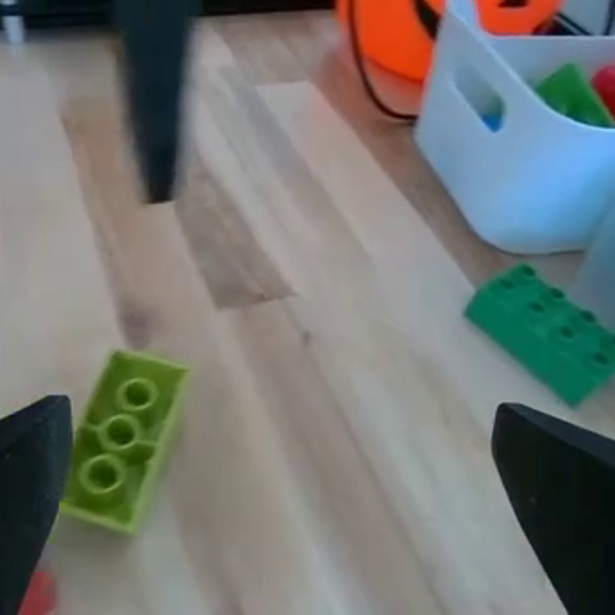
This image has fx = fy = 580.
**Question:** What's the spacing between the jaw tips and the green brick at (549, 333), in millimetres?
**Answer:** about 191 millimeters

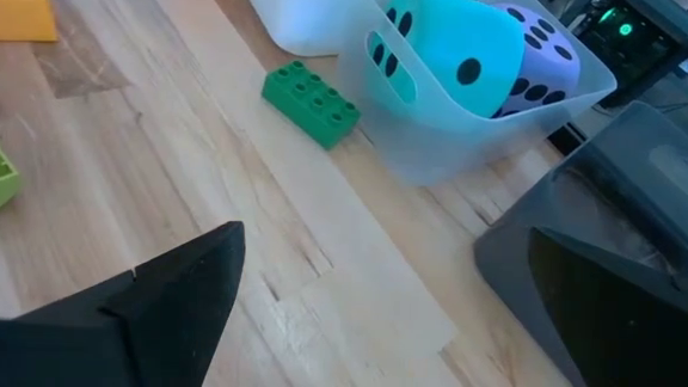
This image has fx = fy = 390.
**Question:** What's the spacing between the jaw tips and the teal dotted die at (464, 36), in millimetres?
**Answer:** about 171 millimeters

